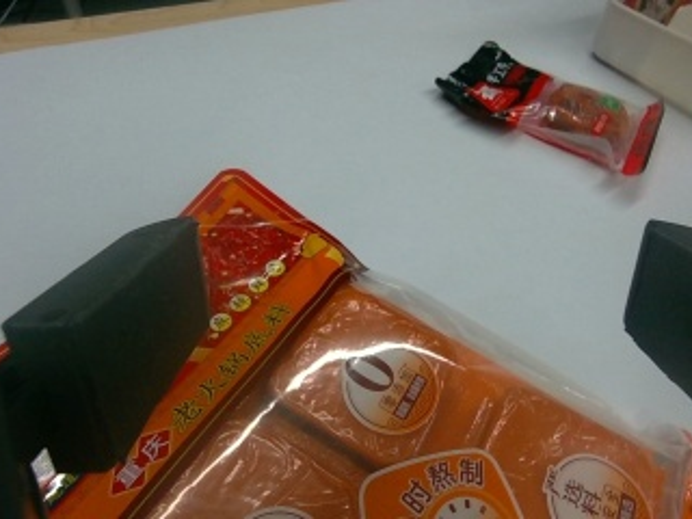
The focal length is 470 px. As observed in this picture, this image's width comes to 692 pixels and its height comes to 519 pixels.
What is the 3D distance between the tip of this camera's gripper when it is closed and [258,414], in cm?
9.1

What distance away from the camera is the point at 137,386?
70 millimetres

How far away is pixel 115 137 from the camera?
0.906 ft

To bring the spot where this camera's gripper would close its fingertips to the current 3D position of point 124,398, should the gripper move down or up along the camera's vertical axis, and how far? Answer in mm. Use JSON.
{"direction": "down", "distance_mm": 24}

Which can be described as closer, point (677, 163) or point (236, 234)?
point (236, 234)

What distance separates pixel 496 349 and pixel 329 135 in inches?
6.68

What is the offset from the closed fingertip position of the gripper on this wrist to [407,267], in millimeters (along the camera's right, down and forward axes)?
(16, 8, 126)

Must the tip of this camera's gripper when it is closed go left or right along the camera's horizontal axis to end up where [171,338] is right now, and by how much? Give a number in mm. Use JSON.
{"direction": "left", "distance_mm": 42}

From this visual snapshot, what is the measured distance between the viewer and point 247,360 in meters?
0.18

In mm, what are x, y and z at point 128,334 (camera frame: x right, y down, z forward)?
(-30, 11, 69)

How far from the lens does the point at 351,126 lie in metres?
0.30

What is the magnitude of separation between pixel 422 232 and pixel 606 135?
0.15m

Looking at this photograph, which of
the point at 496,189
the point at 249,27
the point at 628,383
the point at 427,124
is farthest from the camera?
the point at 249,27

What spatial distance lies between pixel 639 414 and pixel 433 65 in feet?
0.95

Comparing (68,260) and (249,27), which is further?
(249,27)

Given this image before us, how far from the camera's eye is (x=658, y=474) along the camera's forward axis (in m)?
0.16

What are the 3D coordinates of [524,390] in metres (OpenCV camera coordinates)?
(0.069, 0.051, 0.175)

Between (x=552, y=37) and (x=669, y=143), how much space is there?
0.538ft

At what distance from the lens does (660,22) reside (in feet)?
1.17

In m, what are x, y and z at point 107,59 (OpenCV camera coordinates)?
(-0.158, -0.133, 0.327)

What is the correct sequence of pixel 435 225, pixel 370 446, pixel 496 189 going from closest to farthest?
pixel 370 446
pixel 435 225
pixel 496 189

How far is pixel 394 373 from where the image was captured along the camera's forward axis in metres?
0.17

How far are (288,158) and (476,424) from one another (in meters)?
0.18

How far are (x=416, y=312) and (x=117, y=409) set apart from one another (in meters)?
0.15

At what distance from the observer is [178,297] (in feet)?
0.26

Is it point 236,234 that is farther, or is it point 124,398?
point 236,234

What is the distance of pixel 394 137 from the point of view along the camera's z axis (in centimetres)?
30.2
